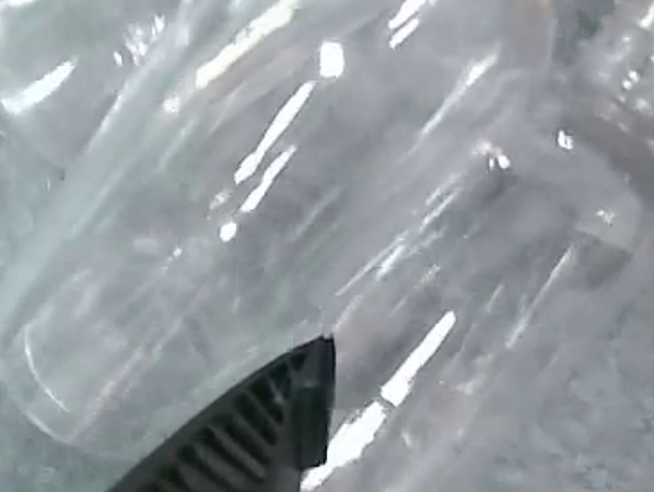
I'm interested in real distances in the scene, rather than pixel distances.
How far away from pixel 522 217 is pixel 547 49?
3.1 cm

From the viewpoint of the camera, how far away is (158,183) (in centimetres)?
17.4

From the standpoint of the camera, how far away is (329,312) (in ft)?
0.548

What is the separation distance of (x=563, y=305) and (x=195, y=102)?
84mm

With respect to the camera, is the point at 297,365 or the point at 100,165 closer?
the point at 297,365

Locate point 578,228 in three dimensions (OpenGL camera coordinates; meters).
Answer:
(0.047, 0.003, -0.147)

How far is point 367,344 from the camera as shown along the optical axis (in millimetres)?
166

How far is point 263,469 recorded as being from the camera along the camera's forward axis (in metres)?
0.105

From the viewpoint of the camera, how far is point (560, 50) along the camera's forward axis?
14.2cm

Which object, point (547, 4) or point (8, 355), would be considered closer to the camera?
point (547, 4)

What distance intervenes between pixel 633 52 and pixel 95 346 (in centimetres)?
12.9

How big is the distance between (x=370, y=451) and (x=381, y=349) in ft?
0.076

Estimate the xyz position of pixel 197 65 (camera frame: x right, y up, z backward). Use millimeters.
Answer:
(-26, 36, -166)

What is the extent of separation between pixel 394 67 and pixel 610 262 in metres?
0.055

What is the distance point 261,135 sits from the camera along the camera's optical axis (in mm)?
164

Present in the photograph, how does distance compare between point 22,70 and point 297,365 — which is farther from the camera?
point 22,70

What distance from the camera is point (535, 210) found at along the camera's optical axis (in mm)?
149

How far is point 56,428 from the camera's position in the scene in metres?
0.196

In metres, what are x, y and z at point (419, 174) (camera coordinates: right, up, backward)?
(0.018, 0.014, -0.155)

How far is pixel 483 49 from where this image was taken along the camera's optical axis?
146 mm
